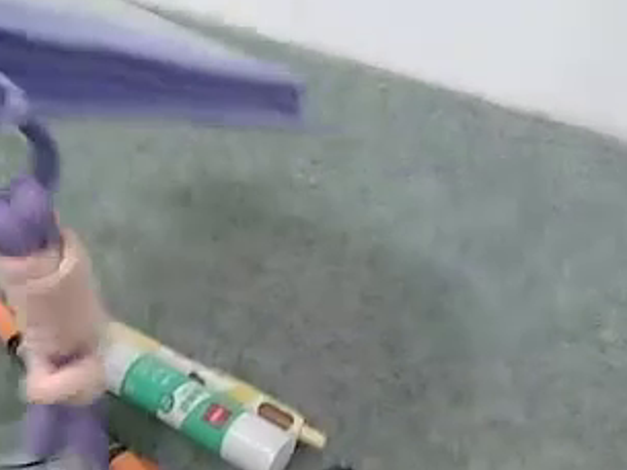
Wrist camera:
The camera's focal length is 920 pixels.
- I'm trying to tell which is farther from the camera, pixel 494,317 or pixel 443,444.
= pixel 494,317
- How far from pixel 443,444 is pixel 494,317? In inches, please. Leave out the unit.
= 3.3
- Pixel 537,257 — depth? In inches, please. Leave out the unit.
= 18.3
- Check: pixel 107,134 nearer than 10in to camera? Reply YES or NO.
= NO.
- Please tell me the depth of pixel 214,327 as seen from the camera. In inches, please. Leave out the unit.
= 16.0
